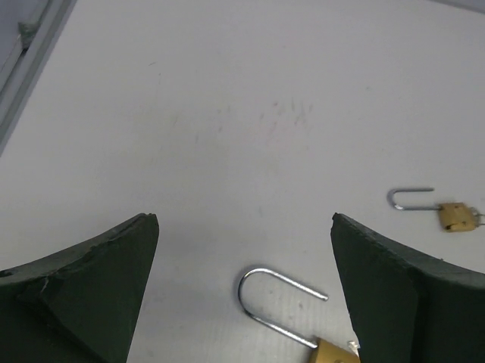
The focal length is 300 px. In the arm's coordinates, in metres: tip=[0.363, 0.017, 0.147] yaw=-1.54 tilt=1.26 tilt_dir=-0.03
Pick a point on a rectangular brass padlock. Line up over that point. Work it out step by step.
Rectangular brass padlock: pixel (457, 217)
Spot straight below the gripper: (222, 256)
Offset right in the image ~ 0.233 m
Offset up in the image ~ 0.041 m
Image right, in the arm's axes = (cos(yaw), sin(yaw)) = (cos(-1.54), sin(-1.54)) = (0.031, -1.000)
Image up, in the arm's axes = (-sin(yaw), cos(yaw)) = (1.000, 0.031)
Move = offset right * image right + offset up * image up = 0.233 * (0.031, -1.000) + 0.041 * (1.000, 0.031) = (0.048, -0.232) m
Goal = tip + move = (0.363, 0.017) + (0.048, -0.232) = (0.411, -0.215) m
Distance to move = sqrt(0.048**2 + (-0.232)**2) = 0.237 m
Already lined up (within 0.02 m)? 0.237 >= 0.02, so no
